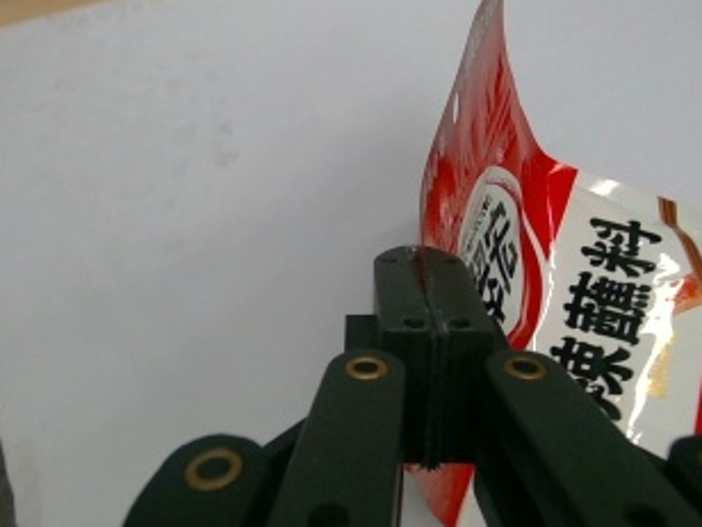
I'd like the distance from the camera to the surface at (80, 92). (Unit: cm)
28.1

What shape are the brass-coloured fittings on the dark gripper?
They are round rings.

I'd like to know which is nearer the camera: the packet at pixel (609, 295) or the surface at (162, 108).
packet at pixel (609, 295)

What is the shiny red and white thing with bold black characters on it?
A food packet

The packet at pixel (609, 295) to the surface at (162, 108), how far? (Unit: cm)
24.2

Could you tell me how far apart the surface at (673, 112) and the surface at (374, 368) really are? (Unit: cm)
27.9

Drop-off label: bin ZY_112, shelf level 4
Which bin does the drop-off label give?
ZY_112

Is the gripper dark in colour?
Yes, it is.

